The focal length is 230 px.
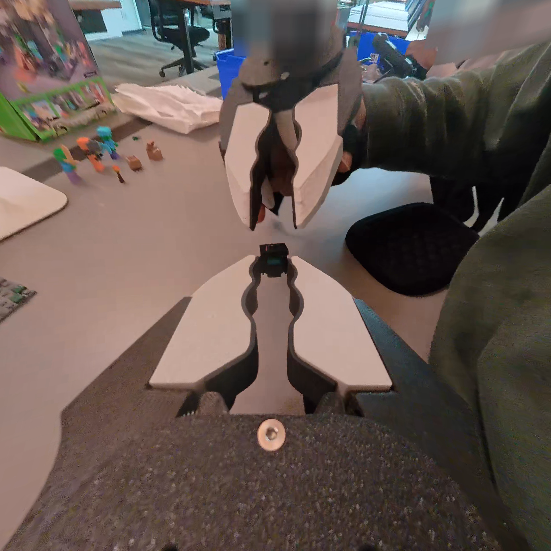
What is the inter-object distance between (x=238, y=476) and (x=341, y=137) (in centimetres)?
15.5

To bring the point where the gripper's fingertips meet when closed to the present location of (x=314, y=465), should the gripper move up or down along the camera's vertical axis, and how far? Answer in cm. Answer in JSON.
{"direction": "down", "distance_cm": 4.6}

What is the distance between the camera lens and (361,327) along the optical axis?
3.21 inches

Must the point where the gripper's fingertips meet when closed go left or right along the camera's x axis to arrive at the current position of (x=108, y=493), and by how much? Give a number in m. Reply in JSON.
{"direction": "left", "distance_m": 0.028}

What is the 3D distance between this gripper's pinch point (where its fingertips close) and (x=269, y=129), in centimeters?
8.8

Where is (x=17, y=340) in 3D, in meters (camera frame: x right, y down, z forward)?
(-0.219, 0.055, 0.196)

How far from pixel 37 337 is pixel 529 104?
511mm

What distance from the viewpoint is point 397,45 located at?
1057 millimetres

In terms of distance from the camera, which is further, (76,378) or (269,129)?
(76,378)

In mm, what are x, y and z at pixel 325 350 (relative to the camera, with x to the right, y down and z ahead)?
(16, 24, 72)

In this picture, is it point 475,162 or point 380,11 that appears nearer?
point 475,162

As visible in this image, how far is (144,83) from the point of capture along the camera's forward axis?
110.74 inches

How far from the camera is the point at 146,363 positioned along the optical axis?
67mm

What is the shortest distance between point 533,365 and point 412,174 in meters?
0.406

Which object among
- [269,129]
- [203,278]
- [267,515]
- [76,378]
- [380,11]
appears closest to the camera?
[267,515]

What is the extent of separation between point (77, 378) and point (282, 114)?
0.259 meters

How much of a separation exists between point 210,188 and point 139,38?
6362 millimetres

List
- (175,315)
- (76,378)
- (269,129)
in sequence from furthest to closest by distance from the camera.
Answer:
(76,378) → (269,129) → (175,315)

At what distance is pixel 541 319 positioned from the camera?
0.155m

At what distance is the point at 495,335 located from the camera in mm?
177

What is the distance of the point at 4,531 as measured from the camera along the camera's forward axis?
0.132m

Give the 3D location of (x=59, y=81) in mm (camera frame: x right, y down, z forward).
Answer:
(-375, -337, 402)

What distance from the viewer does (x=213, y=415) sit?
52 millimetres

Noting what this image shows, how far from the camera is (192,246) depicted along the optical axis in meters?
0.282

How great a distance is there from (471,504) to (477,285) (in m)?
0.225

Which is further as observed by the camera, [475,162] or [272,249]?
[475,162]

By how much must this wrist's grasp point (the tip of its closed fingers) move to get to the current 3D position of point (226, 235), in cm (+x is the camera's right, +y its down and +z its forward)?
(-6.2, -4.3, 15.5)
